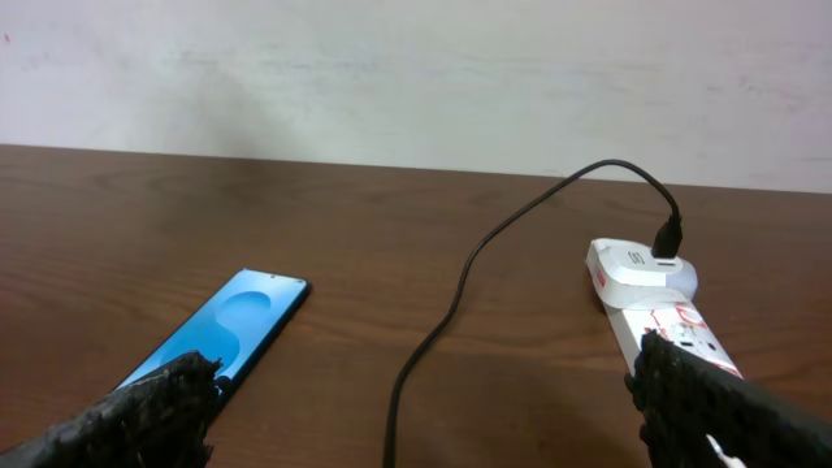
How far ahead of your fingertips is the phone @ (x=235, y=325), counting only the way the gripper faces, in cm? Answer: 19.4 centimetres
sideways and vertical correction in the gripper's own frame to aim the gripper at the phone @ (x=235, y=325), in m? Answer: left 0.138 metres / down 0.130 metres
